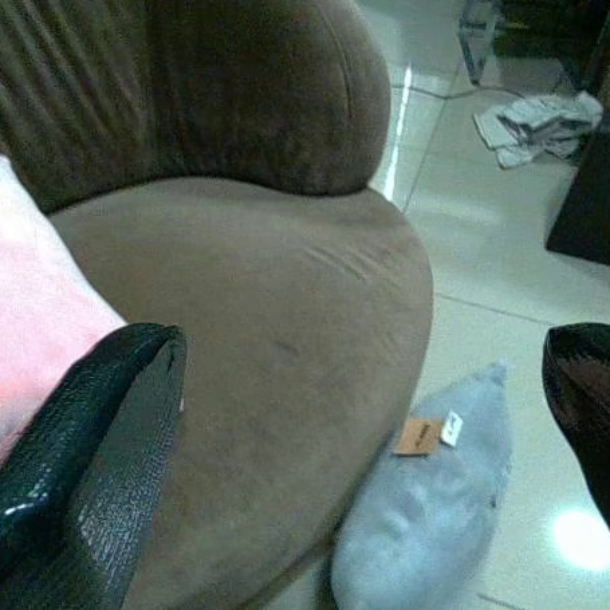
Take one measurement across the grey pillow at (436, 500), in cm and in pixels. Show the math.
Real size ≈ 11.3 cm
Edges: (375, 467), (493, 531)
Apparent size = sqrt((493 - 375)^2 + (531 - 467)^2) = 134 px
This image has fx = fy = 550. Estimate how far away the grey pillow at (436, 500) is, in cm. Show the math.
Depth = focal length * real size / apparent size = 550 * 11.3 / 134 = 46.4 cm
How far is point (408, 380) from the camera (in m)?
0.547
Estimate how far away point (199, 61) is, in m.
0.665
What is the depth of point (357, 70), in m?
0.636
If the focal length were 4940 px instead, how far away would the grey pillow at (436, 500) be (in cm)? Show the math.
Depth = focal length * real size / apparent size = 4940 * 11.3 / 134 = 416.6 cm
